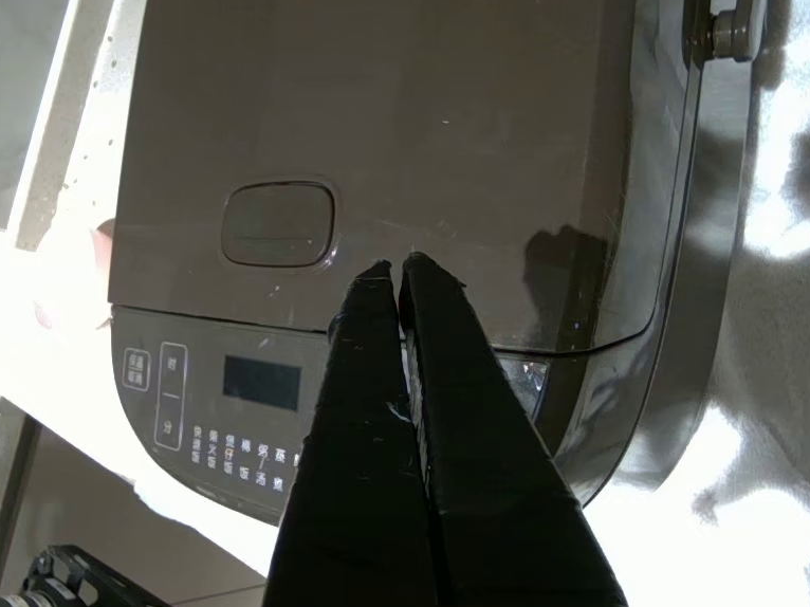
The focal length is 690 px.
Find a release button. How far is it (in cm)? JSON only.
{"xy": [278, 224], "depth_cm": 26.3}
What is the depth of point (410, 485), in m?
0.081
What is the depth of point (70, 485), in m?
0.896
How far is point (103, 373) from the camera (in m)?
0.652
